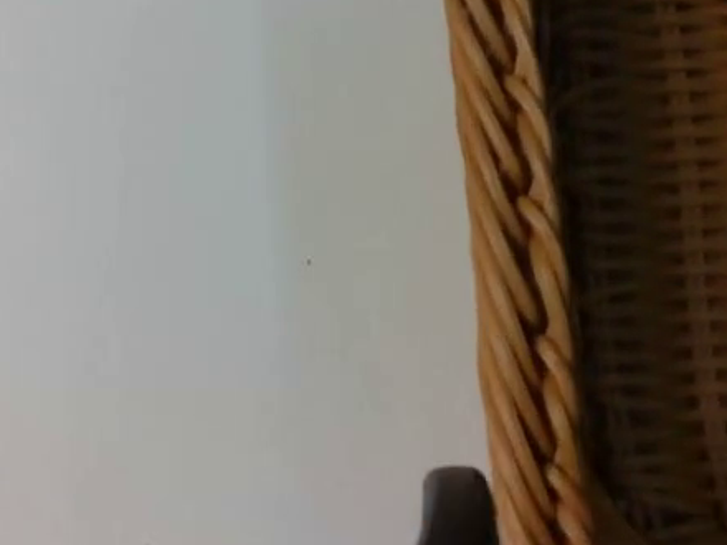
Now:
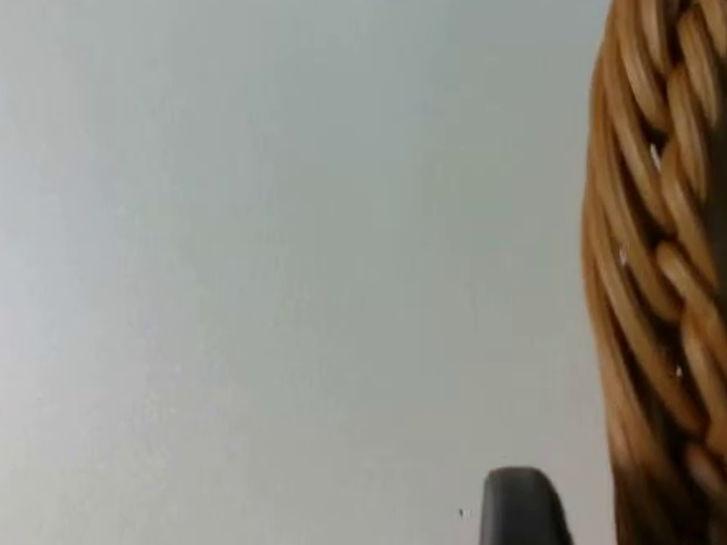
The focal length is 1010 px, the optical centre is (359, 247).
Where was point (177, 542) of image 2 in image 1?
[57, 300]
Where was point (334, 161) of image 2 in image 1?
[206, 6]
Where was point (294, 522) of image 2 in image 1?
[164, 283]
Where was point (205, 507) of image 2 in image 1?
[85, 271]
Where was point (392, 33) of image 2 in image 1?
out of view
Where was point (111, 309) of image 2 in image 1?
[6, 107]
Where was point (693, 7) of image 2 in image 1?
out of view
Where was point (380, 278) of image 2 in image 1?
[241, 96]
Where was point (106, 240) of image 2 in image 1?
[6, 50]
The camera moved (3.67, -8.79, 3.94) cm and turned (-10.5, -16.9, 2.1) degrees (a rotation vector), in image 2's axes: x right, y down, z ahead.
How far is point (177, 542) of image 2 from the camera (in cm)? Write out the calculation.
In image 1: (57, 300)
Lens distortion: small
Corrected for the turn = (57, 300) rotated by (10.5, 16.9, -2.1) degrees = (362, 120)
Parallax in y = 120 − 542 = -422 px
Pixels from centre = 120 − 247 = -127 px
Depth = (focal length × move down − pixels from centre × move ahead) / parallax = (1010 × (-8.79) − (-127) × 3.94) / (-422) = (-8877.9 − (-500.38)) / (-422) = -8377.52 / (-422) = 19.9 cm
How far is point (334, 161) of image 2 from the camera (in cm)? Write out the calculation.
In image 1: (206, 6)
Lens distortion: small
Corrected for the turn = (206, 6) rotated by (10.5, 16.9, -2.1) degrees = (494, -201)
Parallax in y = -201 − 161 = -362 px
Pixels from centre = -201 − 247 = -448 px
Depth = (focal length × move down − pixels from centre × move ahead) / parallax = (1010 × (-8.79) − (-448) × 3.94) / (-362) = (-8877.9 − (-1765.12)) / (-362) = -7112.78 / (-362) = 19.6 cm
